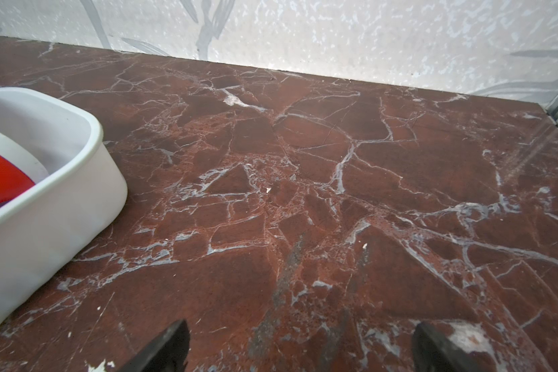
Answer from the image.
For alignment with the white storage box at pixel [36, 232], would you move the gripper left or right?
left
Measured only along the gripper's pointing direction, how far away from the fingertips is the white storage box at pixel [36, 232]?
0.053 m
